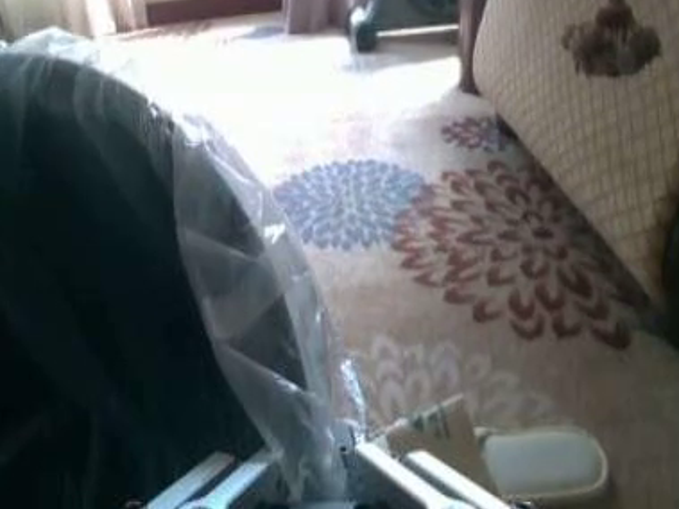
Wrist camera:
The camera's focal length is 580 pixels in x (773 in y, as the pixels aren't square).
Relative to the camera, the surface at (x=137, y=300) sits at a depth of 0.209m.
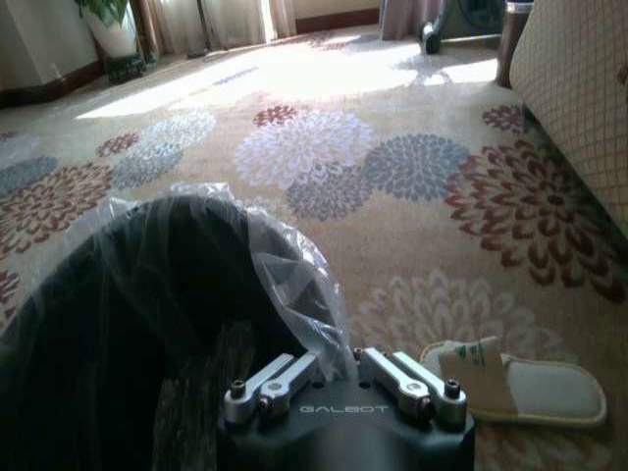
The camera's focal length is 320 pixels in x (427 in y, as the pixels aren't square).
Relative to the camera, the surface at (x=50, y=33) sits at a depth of 2.351m.
